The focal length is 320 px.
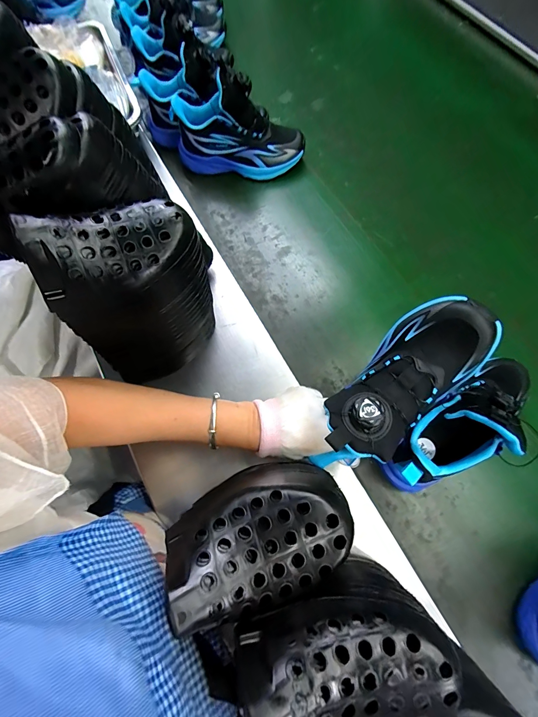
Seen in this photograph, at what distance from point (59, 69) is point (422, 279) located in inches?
20.47

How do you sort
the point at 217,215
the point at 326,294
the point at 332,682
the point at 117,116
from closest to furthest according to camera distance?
the point at 332,682 → the point at 117,116 → the point at 326,294 → the point at 217,215

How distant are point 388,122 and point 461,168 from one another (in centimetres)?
18.2

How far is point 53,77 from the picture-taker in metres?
0.31

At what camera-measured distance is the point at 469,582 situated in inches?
15.40

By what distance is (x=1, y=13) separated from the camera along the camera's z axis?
12.28 inches

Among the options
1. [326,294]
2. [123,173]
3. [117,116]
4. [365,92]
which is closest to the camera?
[123,173]

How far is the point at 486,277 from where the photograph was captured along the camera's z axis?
510 mm

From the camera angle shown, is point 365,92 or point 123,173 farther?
point 365,92

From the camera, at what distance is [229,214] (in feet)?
1.92

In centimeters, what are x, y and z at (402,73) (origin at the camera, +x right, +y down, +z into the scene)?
(29.5, -63.1, 71.7)

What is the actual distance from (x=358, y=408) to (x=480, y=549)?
0.948ft

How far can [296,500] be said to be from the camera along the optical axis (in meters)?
0.26

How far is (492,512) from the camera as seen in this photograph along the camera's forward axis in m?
0.41

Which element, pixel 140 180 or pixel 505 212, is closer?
pixel 140 180

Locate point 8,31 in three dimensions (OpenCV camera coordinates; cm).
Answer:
(-24.8, -31.1, 30.8)

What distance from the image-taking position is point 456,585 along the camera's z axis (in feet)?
1.27

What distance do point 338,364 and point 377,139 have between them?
1.605 ft

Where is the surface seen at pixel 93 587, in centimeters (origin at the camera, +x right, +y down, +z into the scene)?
(-11.6, 15.1, 21.4)

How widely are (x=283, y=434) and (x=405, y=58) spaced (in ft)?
2.96

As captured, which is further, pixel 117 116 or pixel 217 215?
pixel 217 215

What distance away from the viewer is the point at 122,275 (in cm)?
29.3

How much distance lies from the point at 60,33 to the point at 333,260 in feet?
2.21
